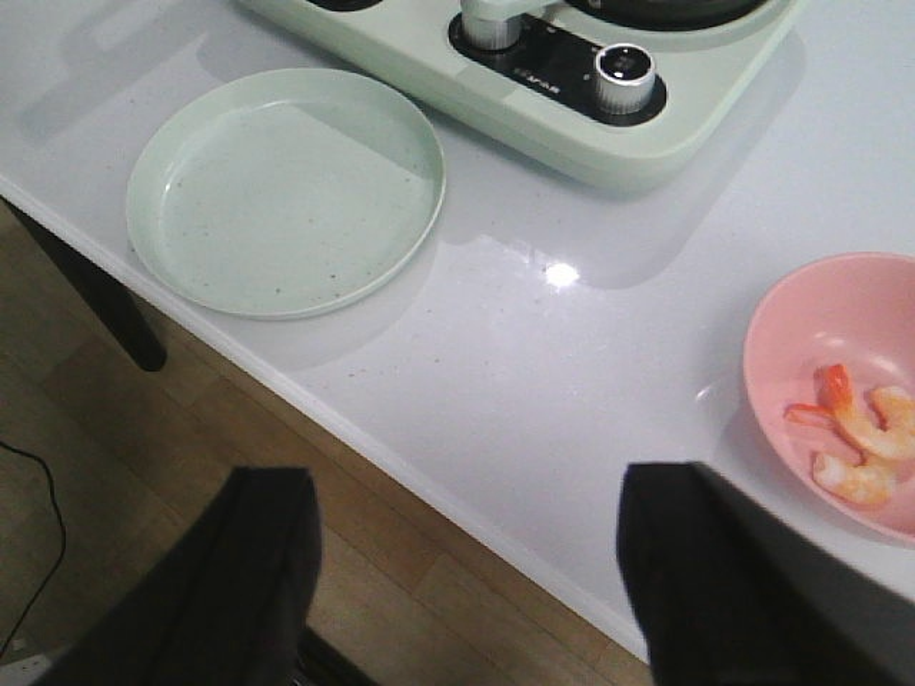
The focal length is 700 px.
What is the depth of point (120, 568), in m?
1.10
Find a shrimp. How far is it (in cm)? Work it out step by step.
Location: (868, 482)
Edge pixels: (813, 475), (895, 485)
Apparent size = sqrt((895 - 813)^2 + (485 - 475)^2) = 83 px
Physical size ≈ 3.6 cm
Depth = focal length * physical size / apparent size = 700 * 3.6 / 83 = 30.4 cm
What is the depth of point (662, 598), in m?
0.09
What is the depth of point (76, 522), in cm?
114.1
